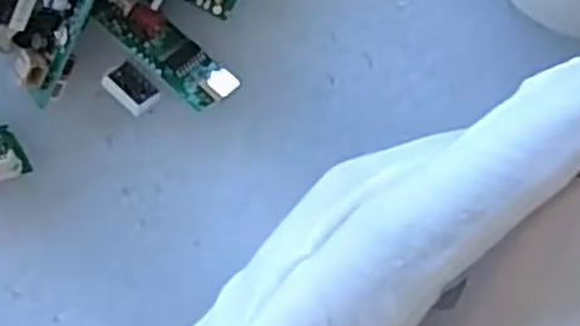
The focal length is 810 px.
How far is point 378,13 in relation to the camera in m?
0.194

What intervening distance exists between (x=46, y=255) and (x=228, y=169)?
52mm

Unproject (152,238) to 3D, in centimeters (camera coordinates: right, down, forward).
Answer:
(-3.5, 1.9, 20.4)

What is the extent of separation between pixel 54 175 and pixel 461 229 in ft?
0.370

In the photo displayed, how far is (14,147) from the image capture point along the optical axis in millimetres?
199

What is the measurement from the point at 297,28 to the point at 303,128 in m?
0.024

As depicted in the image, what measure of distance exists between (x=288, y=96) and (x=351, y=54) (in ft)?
0.059

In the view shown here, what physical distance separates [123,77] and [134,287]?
0.174 feet

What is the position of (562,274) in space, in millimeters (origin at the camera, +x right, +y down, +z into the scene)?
(46, 19, 139)

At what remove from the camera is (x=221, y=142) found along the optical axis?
7.90 inches

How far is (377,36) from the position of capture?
194 millimetres

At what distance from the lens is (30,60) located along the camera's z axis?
0.195m

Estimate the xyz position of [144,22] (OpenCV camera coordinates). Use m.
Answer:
(-0.035, -0.034, 0.194)

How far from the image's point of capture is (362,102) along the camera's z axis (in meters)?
0.195

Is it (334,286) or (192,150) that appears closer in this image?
(334,286)

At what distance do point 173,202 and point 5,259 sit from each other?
0.046 metres

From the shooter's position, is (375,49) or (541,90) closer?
(541,90)

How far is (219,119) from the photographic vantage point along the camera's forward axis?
200 millimetres

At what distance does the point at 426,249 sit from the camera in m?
0.130

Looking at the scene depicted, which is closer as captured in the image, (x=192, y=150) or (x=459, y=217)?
(x=459, y=217)

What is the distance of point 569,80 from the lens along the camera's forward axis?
0.138 metres
